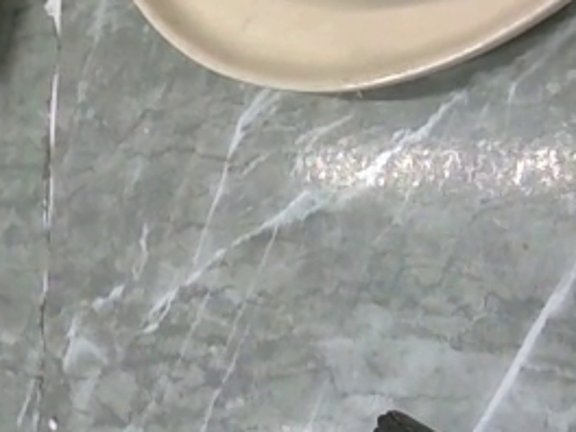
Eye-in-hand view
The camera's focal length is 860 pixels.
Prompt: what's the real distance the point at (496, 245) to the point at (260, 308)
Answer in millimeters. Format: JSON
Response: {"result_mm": 75}

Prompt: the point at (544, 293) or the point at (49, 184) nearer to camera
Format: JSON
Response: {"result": "point at (544, 293)"}

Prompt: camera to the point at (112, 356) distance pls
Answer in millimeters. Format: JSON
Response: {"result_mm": 301}

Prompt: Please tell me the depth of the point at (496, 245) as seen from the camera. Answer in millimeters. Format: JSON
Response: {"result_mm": 220}

